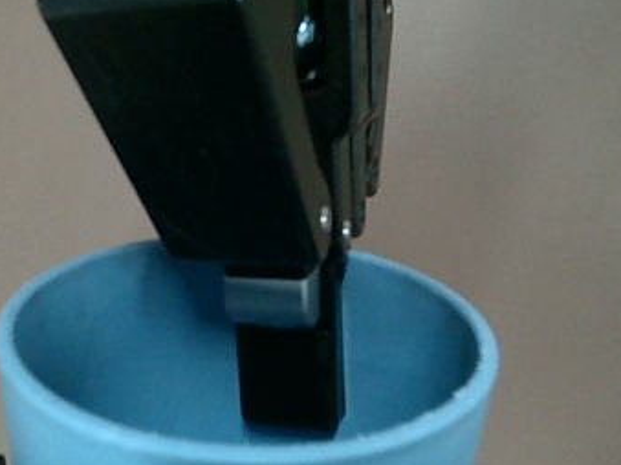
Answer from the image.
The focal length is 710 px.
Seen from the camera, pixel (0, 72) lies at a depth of 522 millimetres.
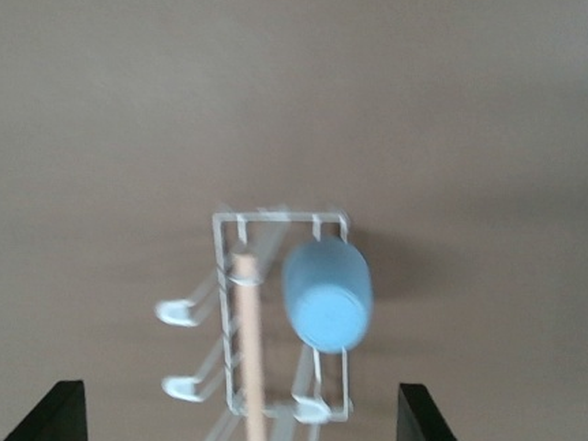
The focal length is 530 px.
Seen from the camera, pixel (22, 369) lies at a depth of 637 millimetres.
